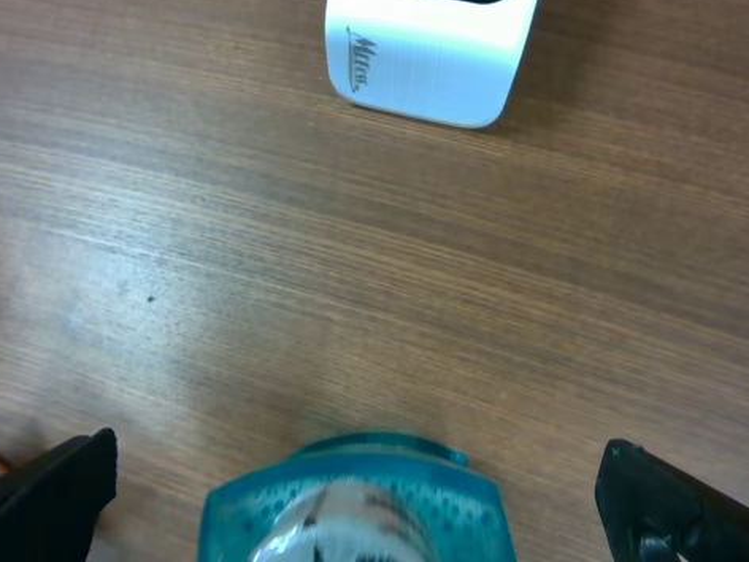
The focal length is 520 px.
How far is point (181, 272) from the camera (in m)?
0.266
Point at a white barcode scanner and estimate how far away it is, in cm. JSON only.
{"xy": [424, 45], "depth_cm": 22.2}
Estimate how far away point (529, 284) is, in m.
0.248
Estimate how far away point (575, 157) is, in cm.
26.1
